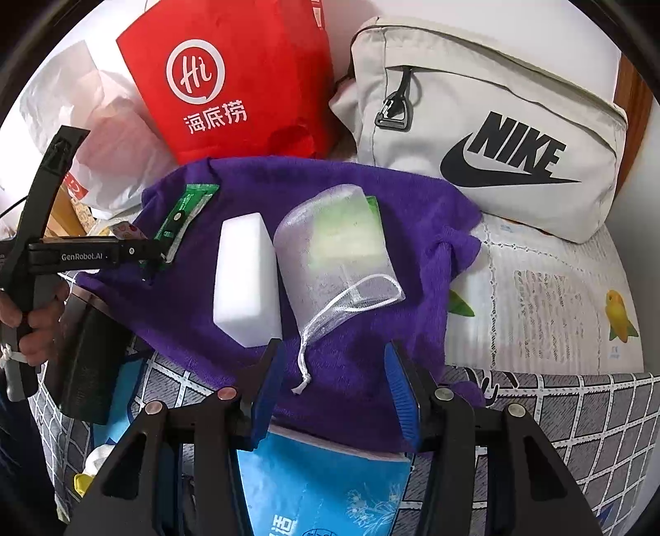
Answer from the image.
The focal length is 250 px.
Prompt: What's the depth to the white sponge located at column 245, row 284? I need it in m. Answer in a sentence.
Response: The white sponge located at column 245, row 284 sits 0.139 meters from the camera.

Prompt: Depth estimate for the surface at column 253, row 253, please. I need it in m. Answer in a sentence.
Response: The surface at column 253, row 253 is at a depth of 0.150 meters.

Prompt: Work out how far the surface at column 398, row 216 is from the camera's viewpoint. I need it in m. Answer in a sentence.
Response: From the viewpoint of this photo, the surface at column 398, row 216 is 0.206 meters away.

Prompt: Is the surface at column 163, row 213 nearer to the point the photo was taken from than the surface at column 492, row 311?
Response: No

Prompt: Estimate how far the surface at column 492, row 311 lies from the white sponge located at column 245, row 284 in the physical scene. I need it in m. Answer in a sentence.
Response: A straight line from the white sponge located at column 245, row 284 to the surface at column 492, row 311 would be 0.175 meters long.

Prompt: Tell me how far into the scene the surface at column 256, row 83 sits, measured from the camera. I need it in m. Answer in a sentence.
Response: The surface at column 256, row 83 appears at a camera distance of 0.184 meters.

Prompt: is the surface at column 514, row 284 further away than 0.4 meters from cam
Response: No

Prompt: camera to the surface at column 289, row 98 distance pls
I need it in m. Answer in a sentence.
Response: The distance from the camera to the surface at column 289, row 98 is 0.200 meters.

